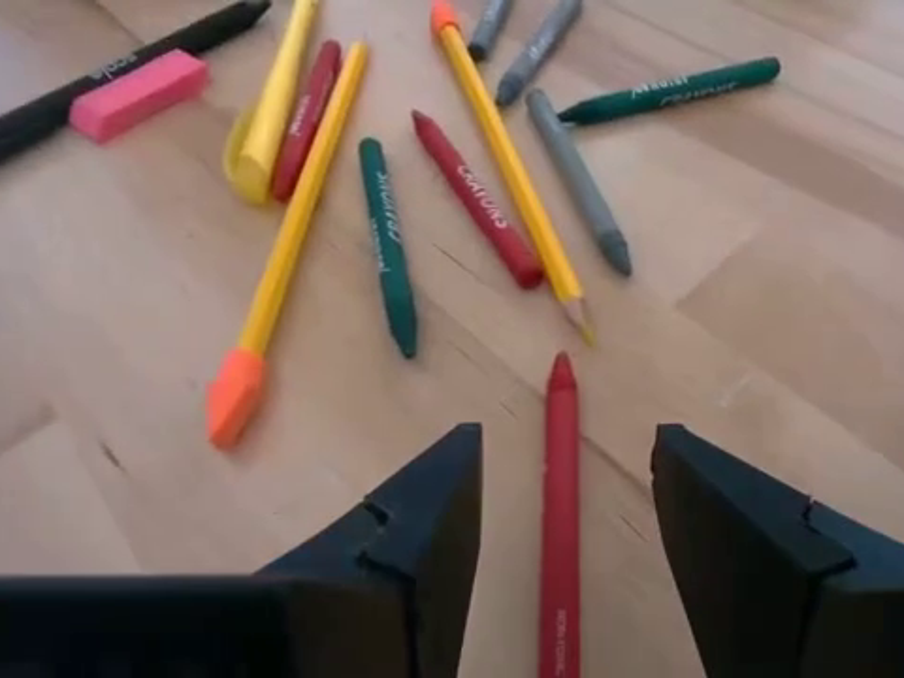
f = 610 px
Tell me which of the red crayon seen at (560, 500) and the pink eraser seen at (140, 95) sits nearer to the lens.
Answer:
red crayon
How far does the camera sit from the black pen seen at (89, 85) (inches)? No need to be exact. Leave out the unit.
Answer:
9
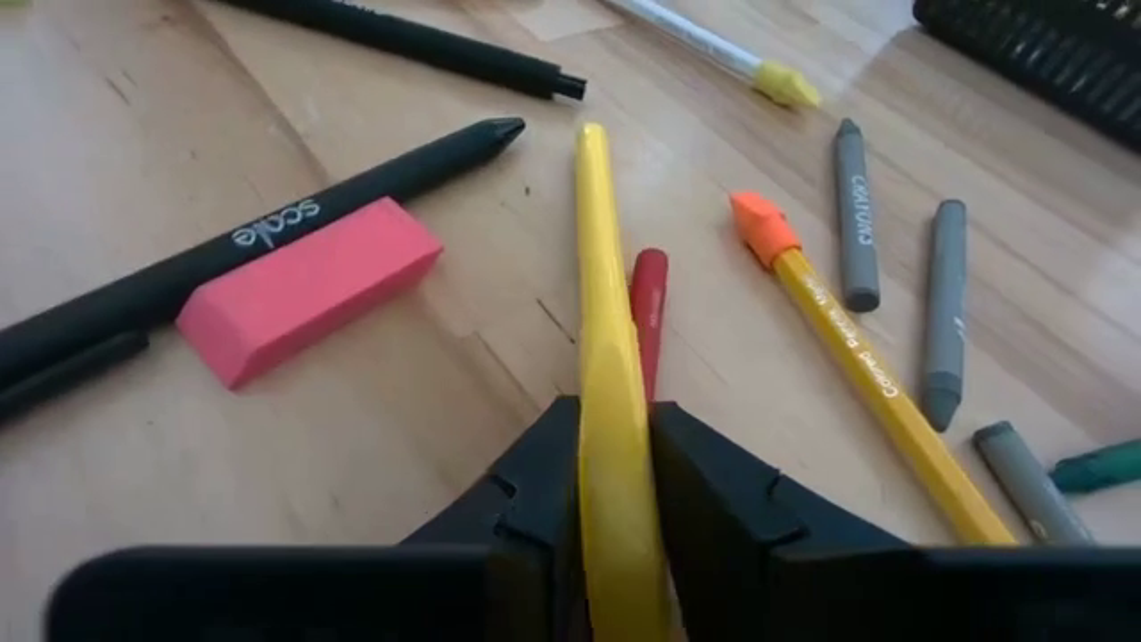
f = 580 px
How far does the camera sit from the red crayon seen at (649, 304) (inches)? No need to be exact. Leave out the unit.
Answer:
5
